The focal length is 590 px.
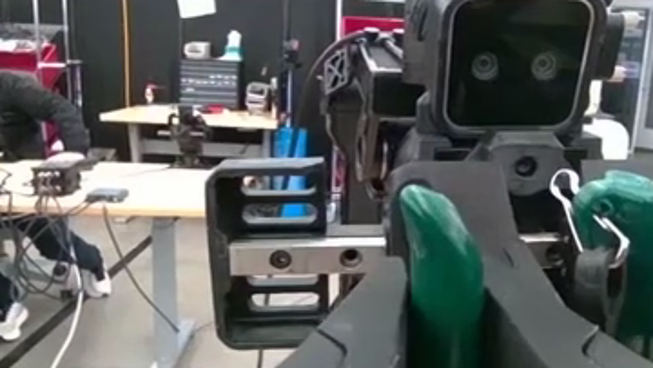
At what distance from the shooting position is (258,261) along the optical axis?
170mm

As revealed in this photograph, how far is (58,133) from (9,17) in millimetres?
2795

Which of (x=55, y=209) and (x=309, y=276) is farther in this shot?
(x=55, y=209)

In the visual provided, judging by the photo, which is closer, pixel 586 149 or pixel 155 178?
pixel 586 149

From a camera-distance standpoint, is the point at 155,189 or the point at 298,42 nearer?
the point at 155,189

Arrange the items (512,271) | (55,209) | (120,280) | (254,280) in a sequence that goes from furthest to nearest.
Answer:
1. (120,280)
2. (55,209)
3. (254,280)
4. (512,271)

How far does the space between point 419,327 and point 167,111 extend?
15.819 ft

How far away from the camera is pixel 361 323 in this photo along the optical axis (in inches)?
3.07

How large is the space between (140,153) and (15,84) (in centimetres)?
212.9

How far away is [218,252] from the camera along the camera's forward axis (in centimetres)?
17.0

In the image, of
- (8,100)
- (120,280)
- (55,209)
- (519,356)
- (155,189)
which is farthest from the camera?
(120,280)

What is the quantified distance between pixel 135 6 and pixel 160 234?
305.8cm

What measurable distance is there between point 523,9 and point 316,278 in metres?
0.101

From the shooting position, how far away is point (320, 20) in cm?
487.5

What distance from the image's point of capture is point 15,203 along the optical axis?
197.0 centimetres

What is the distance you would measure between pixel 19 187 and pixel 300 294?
212.5cm

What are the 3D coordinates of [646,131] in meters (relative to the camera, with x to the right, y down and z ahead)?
(2.793, -0.460, 4.850)

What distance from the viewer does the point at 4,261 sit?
107.75 inches

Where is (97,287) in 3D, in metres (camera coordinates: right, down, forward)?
(-1.135, 0.518, 3.056)

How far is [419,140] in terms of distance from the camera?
19.2 centimetres

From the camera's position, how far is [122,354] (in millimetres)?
2558

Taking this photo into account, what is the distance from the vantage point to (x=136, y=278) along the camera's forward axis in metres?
3.308

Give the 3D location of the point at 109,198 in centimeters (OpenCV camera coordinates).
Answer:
(-71.1, 4.9, 203.0)
